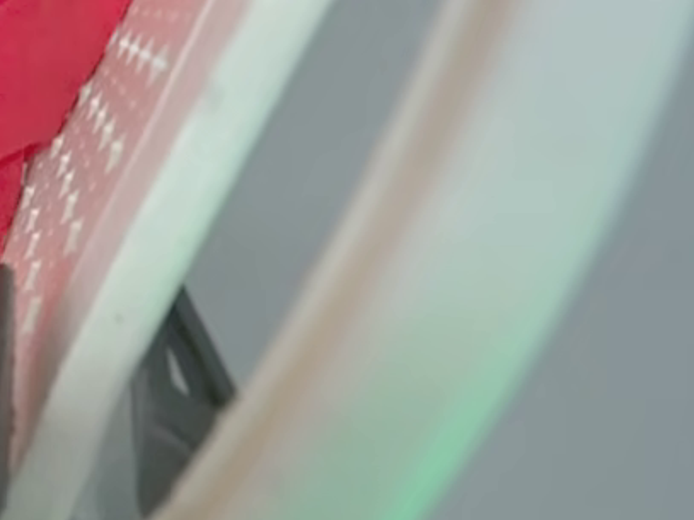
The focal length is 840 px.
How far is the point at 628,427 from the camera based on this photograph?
48.2 centimetres

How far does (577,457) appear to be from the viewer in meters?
0.475

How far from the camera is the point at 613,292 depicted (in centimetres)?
46.7

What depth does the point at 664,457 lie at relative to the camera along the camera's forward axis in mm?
491

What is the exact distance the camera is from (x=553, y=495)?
472 mm

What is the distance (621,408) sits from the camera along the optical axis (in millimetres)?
479

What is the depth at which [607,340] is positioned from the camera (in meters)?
0.471

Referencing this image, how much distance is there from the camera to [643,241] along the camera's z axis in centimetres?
46.8
